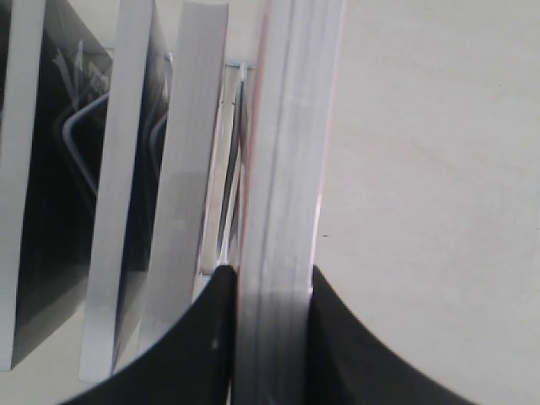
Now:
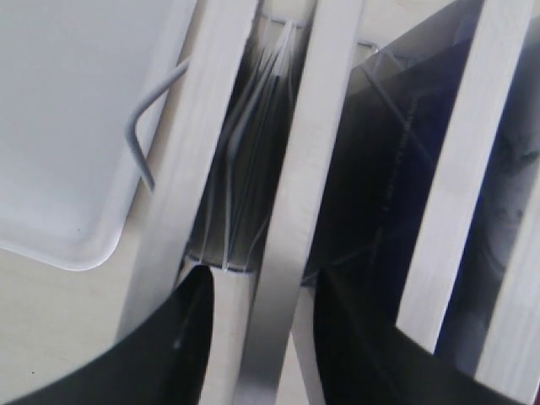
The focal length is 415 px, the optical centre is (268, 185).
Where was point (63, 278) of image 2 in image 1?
out of view
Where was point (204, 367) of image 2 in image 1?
on the gripper
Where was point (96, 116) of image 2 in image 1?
out of view
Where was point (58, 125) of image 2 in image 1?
out of view
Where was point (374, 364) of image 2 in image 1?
on the gripper
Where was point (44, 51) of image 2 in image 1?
out of view
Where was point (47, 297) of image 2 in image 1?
out of view
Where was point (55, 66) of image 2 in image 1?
out of view
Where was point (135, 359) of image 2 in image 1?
on the gripper
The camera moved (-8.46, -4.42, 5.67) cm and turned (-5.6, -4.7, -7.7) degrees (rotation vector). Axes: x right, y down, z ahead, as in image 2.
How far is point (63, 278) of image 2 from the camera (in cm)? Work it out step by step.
Same point in image 1: out of view, so can't triangulate
Estimated depth ≈ 31.6 cm
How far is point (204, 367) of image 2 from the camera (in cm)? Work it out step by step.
Same point in image 1: it moves with the camera, so can't triangulate
Estimated depth ≈ 10.6 cm
